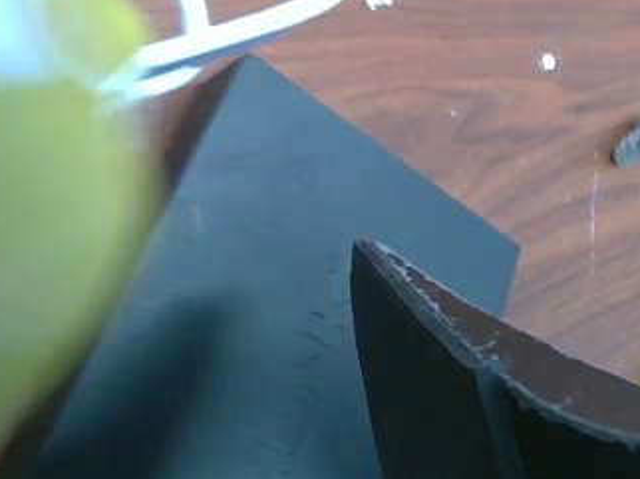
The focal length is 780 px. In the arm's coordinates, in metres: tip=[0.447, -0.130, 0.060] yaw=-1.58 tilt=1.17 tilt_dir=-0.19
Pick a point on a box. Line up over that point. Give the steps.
Box: at (255, 322)
Spot straight below the gripper: (126, 268)
Gap right in the image ≈ 0.032 m
Gap up in the image ≈ -0.011 m
Image right, in the arm's axes = (cos(yaw), sin(yaw)) = (cos(-1.58), sin(-1.58)) = (-0.009, -1.000)
Image up, in the arm's axes = (-sin(yaw), cos(yaw)) = (1.000, -0.009)
Move = gap right × image right + gap up × image up = 0.032 × (-0.009, -1.000) + (-0.011) × (1.000, -0.009) = (-0.011, -0.032) m
New position = tip + move = (0.447, -0.130) + (-0.011, -0.032) = (0.436, -0.162) m
Length of the move = √((-0.011)² + (-0.032)²) = 0.034 m
Lined up before moving (within 0.02 m)? 0.034 ≥ 0.02, so no
